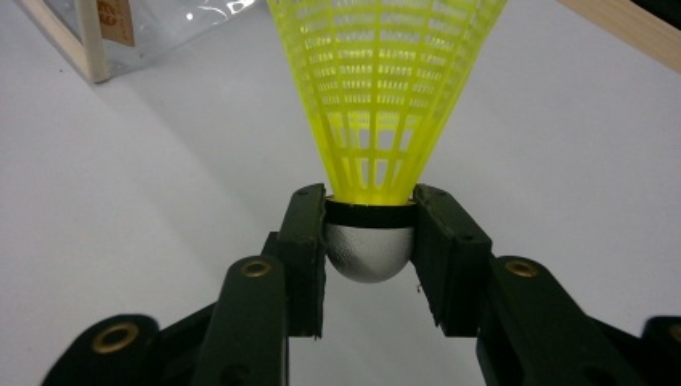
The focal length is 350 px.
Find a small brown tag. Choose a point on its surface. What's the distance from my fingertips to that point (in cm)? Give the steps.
Where the fingertips would meet: pixel (367, 219), depth: about 11.2 cm
Small brown tag: pixel (113, 21), depth: about 19.9 cm
Forward = object depth - fingertip depth = 19.9 - 11.2 = 8.7 cm
Right of the fingertips: about -13.9 cm
Down from the fingertips: about -10.7 cm
Distance = sqrt(forward^2 + right^2 + down^2) = sqrt(8.7^2 + (-13.9)^2 + (-10.7)^2) = 19.6 cm
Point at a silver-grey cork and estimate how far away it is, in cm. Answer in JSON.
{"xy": [370, 251], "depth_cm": 8.6}
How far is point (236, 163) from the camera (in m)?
0.206
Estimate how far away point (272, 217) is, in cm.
19.4
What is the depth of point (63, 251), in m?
0.178
